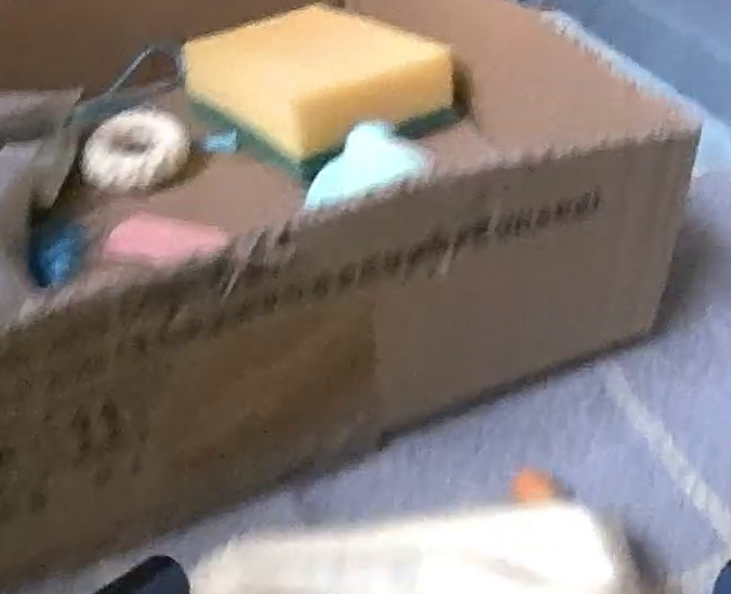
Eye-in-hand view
[INFO] straight-line distance the surface at (90, 543) to the surface at (717, 35): 0.816 metres
[INFO] distance the surface at (476, 582) to the surface at (336, 275): 0.073 metres
[INFO] farthest of the surface at (336, 275) and the surface at (717, 35): The surface at (717, 35)
[INFO] further back: the surface at (650, 489) or the surface at (476, 582): The surface at (650, 489)
[INFO] camera range to the surface at (439, 529): 0.178 metres
[INFO] viewer distance to the surface at (90, 543): 0.187 metres
[INFO] measured depth of the surface at (63, 436): 0.163 metres
[INFO] the surface at (63, 436) ↔ the surface at (650, 489) distance: 0.152 metres
